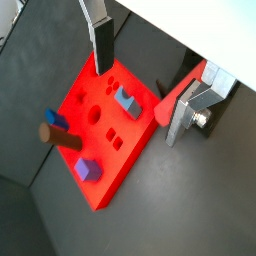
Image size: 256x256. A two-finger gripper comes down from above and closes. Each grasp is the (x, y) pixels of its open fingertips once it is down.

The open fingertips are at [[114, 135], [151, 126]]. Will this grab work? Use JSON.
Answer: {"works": false, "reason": "misses"}

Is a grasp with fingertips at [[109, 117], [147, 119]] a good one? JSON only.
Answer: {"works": false, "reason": "slips"}

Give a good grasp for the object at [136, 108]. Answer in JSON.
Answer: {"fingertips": [[122, 115], [135, 95]]}

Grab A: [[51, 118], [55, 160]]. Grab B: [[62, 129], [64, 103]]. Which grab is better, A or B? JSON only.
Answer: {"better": "A", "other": "finger_hits_object"}

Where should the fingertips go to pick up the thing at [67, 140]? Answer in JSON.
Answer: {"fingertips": [[51, 121], [62, 151]]}

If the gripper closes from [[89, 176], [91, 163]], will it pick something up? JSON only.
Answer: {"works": false, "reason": "too_narrow"}

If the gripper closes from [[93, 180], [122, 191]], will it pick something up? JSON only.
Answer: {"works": false, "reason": "finger_hits_object"}

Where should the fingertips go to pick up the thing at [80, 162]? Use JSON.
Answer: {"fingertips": [[83, 153], [99, 187]]}

